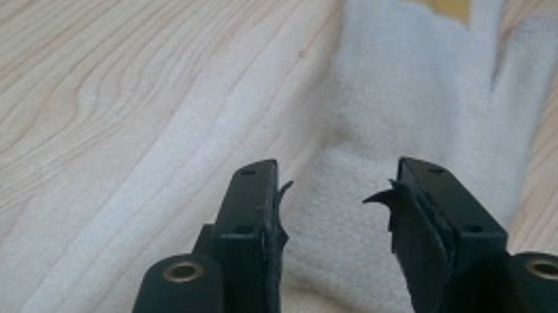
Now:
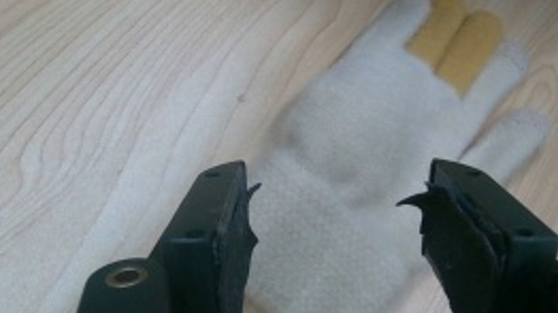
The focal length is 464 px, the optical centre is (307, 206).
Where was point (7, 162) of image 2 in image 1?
[65, 93]
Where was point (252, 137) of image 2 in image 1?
[308, 94]
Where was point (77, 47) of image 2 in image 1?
out of view
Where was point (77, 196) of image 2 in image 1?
[129, 132]
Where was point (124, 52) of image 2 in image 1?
out of view
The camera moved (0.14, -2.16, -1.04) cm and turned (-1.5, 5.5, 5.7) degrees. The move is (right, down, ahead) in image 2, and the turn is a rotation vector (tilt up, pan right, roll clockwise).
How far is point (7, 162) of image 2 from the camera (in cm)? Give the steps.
In image 1: (65, 93)
Lens distortion: small
Without the rotation = (65, 93) rotated by (1.5, -5.5, -5.7) degrees = (-8, 102)
Shift in y = 102 − 162 = -60 px
Pixels from centre = 102 − 206 = -104 px
Depth = (focal length × move down − pixels from centre × move ahead) ÷ shift = (464 × (-2.16) − (-104) × (-1.04)) ÷ (-60) = (-1002.24 − 108.16) ÷ (-60) = -1110.4 ÷ (-60) = 18.5 cm
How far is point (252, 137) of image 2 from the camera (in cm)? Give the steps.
In image 1: (308, 94)
Lens distortion: small
Without the rotation = (308, 94) rotated by (1.5, -5.5, -5.7) degrees = (251, 83)
Shift in y = 83 − 137 = -54 px
Pixels from centre = 83 − 206 = -123 px
Depth = (focal length × move down − pixels from centre × move ahead) ÷ shift = (464 × (-2.16) − (-123) × (-1.04)) ÷ (-54) = (-1002.24 − 127.92) ÷ (-54) = -1130.16 ÷ (-54) = 20.9 cm
